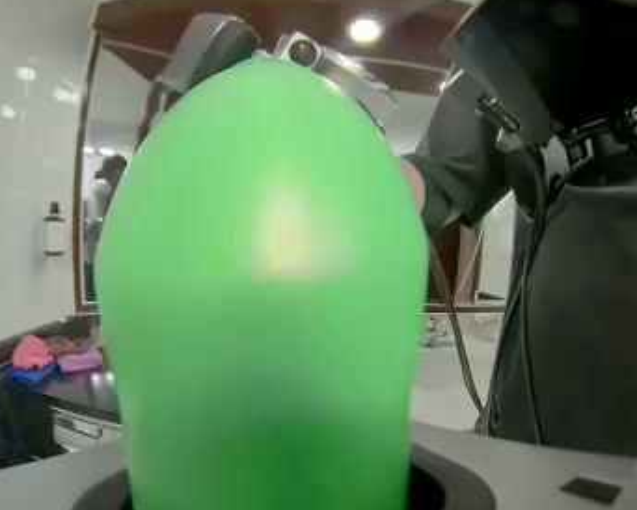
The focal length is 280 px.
1. What's the difference between how far the surface at (64,166) is and how far the surface at (19,233) is from the camera? (in centimetres) Number only.
16.2
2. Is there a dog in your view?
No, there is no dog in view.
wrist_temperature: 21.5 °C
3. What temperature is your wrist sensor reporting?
My wrist sensor is reporting 21.5 °C.
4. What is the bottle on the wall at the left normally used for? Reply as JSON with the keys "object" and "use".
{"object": "bottle", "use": "holding and dispensing liquid"}
5. What's the camera depth reading for the green bulge near (263,337)? (in centimetres) Number only.
5.3
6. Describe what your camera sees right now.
A large, shiny, rounded green object fills the middle of the view, with a person in dark clothing on the right, a bottle on the white wall at the left and some colourful cloths on a dark surface below it.
